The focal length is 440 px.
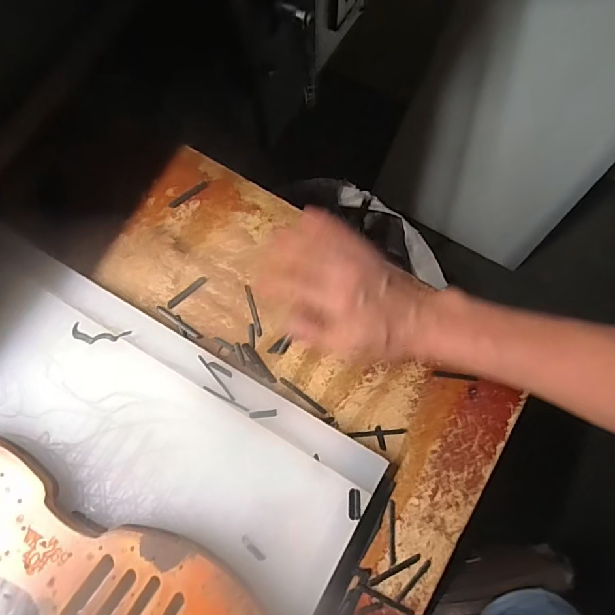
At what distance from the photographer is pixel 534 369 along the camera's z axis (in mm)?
332

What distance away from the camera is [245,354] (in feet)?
1.327

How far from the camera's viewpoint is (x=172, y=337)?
382mm

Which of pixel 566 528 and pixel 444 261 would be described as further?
pixel 444 261

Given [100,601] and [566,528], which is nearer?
[100,601]

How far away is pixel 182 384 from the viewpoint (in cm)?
36.4

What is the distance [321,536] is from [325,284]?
0.627ft

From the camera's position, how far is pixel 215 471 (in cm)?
34.6

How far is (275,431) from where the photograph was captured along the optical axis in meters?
0.360

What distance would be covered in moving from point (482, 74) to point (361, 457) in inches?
42.41

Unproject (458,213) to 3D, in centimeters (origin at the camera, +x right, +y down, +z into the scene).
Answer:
(45.0, -28.1, 131.7)

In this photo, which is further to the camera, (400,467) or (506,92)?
(506,92)

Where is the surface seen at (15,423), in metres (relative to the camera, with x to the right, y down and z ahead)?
(-0.229, 0.091, 0.347)

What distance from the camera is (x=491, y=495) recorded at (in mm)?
1093

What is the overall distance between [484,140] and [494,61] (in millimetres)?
191

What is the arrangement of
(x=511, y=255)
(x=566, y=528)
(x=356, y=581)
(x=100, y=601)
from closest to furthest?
(x=100, y=601)
(x=356, y=581)
(x=566, y=528)
(x=511, y=255)

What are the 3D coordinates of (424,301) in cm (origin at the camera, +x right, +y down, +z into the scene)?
(9.5, -0.5, 35.9)

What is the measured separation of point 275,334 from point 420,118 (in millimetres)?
1077

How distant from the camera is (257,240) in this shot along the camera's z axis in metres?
0.429

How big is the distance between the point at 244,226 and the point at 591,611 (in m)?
1.159

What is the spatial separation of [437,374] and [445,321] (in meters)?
0.077

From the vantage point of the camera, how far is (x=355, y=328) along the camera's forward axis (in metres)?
0.348

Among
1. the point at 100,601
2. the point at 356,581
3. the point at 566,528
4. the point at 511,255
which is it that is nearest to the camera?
the point at 100,601
